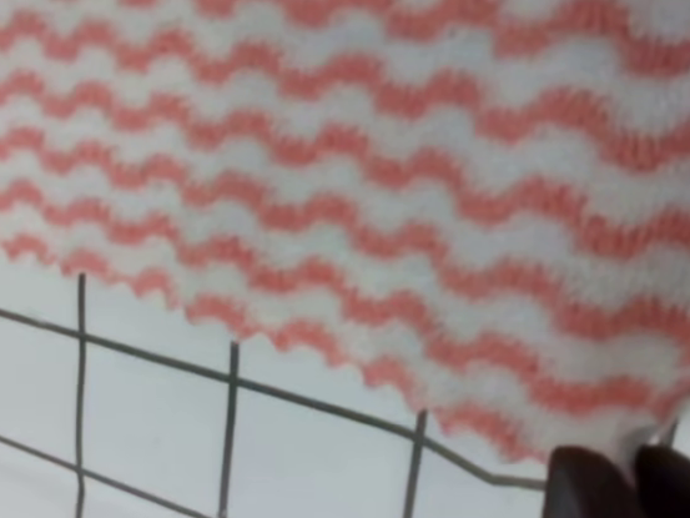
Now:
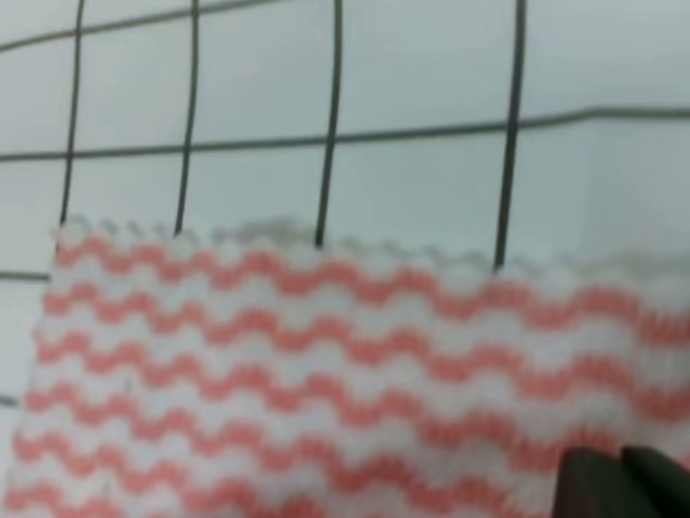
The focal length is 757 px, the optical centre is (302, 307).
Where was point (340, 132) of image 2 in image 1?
out of view
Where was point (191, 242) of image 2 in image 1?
out of view
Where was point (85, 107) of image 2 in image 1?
out of view
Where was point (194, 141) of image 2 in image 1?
out of view
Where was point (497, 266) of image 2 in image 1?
out of view
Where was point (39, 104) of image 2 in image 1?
out of view
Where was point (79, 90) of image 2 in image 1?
out of view
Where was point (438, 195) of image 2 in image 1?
out of view
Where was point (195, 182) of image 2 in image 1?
out of view
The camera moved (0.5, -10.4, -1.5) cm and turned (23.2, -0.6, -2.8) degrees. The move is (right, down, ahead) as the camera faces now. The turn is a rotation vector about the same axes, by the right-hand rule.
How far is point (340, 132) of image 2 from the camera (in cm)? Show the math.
In image 1: out of view, so can't triangulate
Depth by eye ≈ 20.4 cm
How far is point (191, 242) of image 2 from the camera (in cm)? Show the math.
In image 1: out of view, so can't triangulate
Depth by eye ≈ 22.0 cm
